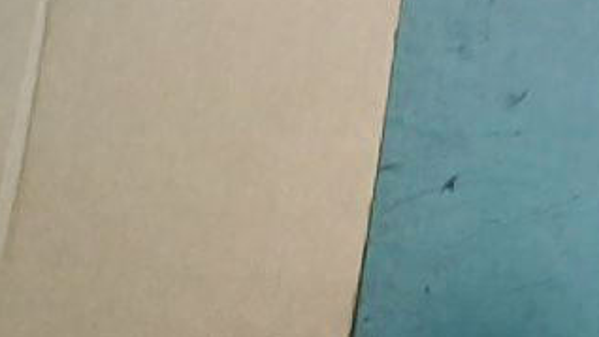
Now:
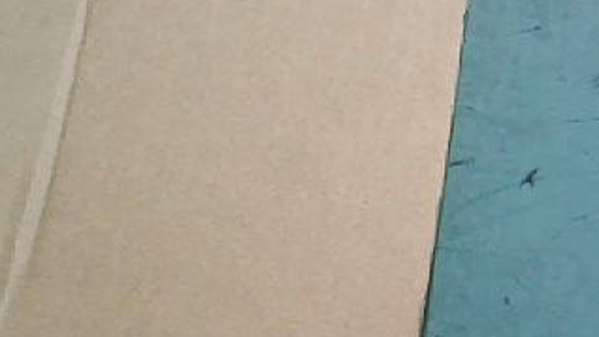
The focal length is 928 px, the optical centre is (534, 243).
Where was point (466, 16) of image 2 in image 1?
[396, 33]
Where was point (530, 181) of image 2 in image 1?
[450, 187]
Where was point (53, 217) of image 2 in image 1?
[26, 205]
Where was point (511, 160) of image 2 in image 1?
[435, 167]
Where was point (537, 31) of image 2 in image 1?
[461, 50]
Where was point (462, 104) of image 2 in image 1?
[393, 115]
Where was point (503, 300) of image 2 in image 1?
[424, 290]
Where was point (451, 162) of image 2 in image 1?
[381, 167]
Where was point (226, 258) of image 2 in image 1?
[183, 247]
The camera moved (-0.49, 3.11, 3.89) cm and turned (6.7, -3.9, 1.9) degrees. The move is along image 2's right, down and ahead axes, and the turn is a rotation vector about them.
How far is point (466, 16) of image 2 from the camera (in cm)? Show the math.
Match in image 1: (396, 33)
Lens distortion: small
With the camera's turn undone = (396, 33) rotated by (-6.7, 3.9, -1.9) degrees = (457, 149)
Disparity in y = 149 - 16 = 133 px
Pixels from centre = 149 - 243 = -94 px
Depth = (focal length * move down - pixels from centre * move ahead) / disparity = (928 * 3.11 - (-94) * 3.89) / 133 = (2886.08 - (-365.66)) / 133 = 3251.74 / 133 = 24.4 cm
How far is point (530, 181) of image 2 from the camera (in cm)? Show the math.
Match in image 1: (450, 187)
Lens distortion: small
With the camera's turn undone = (450, 187) rotated by (-6.7, 3.9, -1.9) degrees = (513, 297)
Disparity in y = 297 - 181 = 116 px
Pixels from centre = 297 - 243 = 54 px
Depth = (focal length * move down - pixels from centre * move ahead) / disparity = (928 * 3.11 - 54 * 3.89) / 116 = (2886.08 - 210.06) / 116 = 2676.02 / 116 = 23.1 cm
